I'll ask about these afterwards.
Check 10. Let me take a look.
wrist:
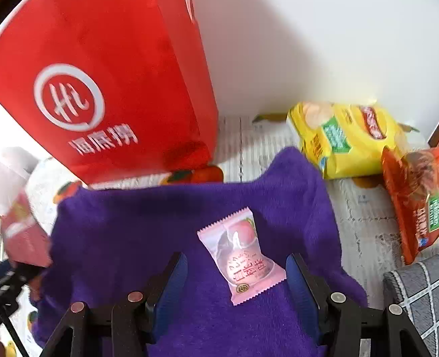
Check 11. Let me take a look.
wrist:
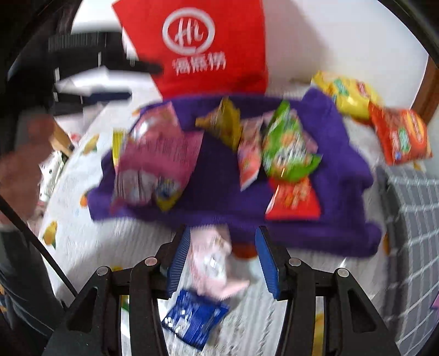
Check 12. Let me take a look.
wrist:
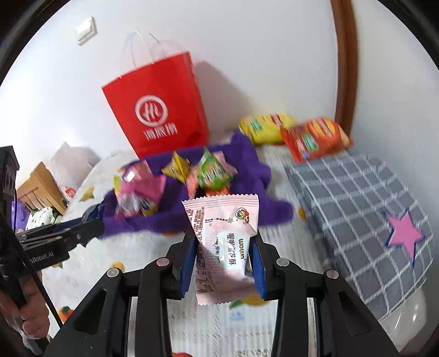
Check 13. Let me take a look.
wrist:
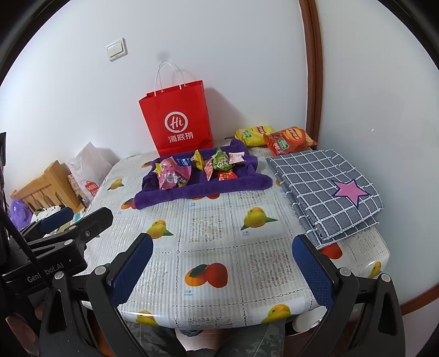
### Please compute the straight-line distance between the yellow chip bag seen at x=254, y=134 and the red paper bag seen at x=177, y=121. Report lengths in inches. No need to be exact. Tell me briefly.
About 12 inches, straight-line.

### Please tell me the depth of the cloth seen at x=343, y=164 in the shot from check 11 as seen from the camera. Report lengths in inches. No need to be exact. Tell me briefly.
6 inches from the camera.

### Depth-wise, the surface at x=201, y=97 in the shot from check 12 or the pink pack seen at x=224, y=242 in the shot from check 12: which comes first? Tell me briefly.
The pink pack seen at x=224, y=242 in the shot from check 12 is the nearer one.

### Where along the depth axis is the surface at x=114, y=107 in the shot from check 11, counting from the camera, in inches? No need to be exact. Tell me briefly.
I'd say 15 inches.

